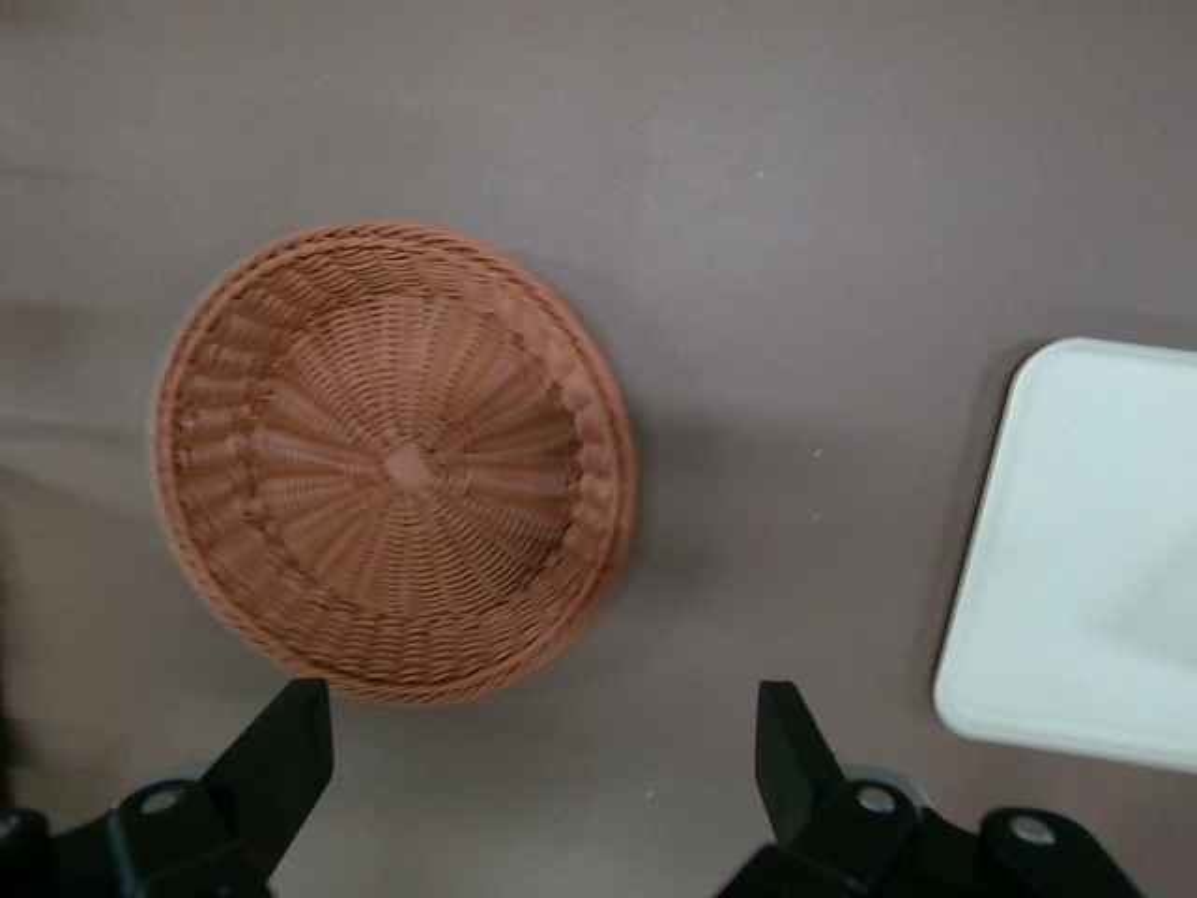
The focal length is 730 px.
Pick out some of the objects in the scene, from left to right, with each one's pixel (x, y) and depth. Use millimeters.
1. brown wicker basket: [391, 459], 467 mm
2. white plastic tray: [1074, 622], 467 mm

